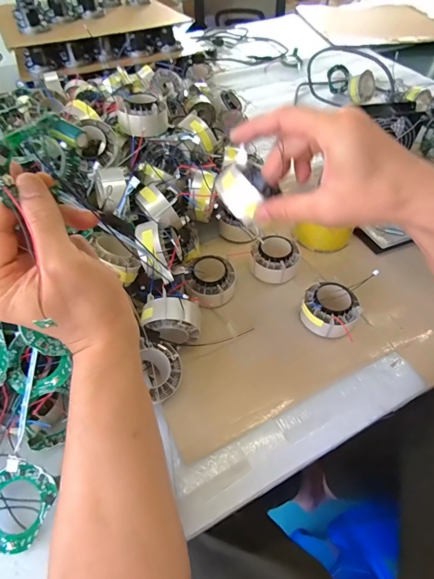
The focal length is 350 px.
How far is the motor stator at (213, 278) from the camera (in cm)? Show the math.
Endpoints: (210, 255), (210, 308)
Actual span ≈ 6.9 cm
Span in the image = 308 - 255 = 53 px
Distance from the camera = focal length · actual span / span in the image = 350 · 6.9 / 53 = 45.6 cm
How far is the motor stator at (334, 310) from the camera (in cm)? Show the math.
Endpoints: (300, 310), (361, 310)
Actual span ≈ 7.5 cm
Span in the image = 361 - 300 = 61 px
Distance from the camera = focal length · actual span / span in the image = 350 · 7.5 / 61 = 43.0 cm
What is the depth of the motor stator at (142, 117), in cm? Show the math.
Endpoints: (116, 115), (167, 115)
Actual span ≈ 6.9 cm
Span in the image = 167 - 116 = 51 px
Distance from the camera = focal length · actual span / span in the image = 350 · 6.9 / 51 = 47.4 cm
